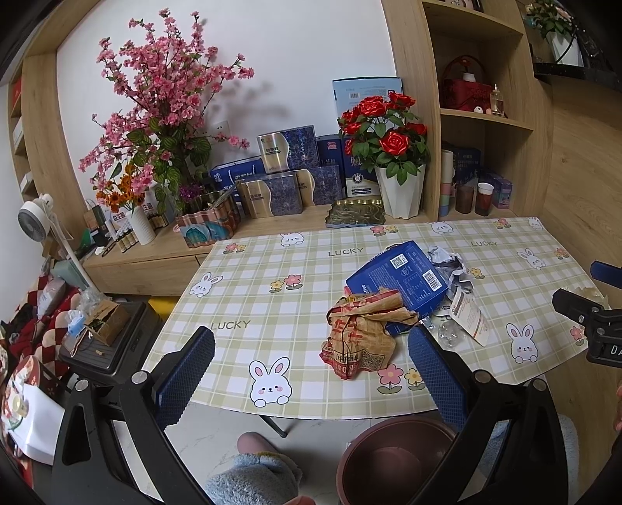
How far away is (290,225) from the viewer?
873 mm

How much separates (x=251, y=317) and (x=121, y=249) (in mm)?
1046

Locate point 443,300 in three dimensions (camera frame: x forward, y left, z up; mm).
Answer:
(423, -269, -86)

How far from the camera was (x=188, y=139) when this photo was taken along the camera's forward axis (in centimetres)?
85.3

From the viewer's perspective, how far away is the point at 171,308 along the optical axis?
1081 millimetres

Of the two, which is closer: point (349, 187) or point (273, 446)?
point (273, 446)

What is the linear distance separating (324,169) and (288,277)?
0.492m

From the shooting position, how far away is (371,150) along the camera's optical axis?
0.630 meters

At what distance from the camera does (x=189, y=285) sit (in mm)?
620

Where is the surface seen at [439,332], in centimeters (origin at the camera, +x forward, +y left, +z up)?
(37.9, -23.8, -13.6)

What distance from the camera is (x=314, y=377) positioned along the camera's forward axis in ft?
1.183

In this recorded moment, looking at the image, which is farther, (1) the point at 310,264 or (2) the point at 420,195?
(2) the point at 420,195

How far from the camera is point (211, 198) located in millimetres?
955

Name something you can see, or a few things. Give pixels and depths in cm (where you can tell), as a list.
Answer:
- blue box [400,274]: 40.5 cm
- black case [103,349]
- dark red bin [393,462]
- white card [469,317]: 34.5 cm
- crumpled brown paper bag [360,336]: 33.2 cm

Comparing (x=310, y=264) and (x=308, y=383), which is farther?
(x=310, y=264)

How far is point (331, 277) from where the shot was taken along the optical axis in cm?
55.6

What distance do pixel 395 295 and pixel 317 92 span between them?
901 mm

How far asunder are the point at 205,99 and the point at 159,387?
1191 mm
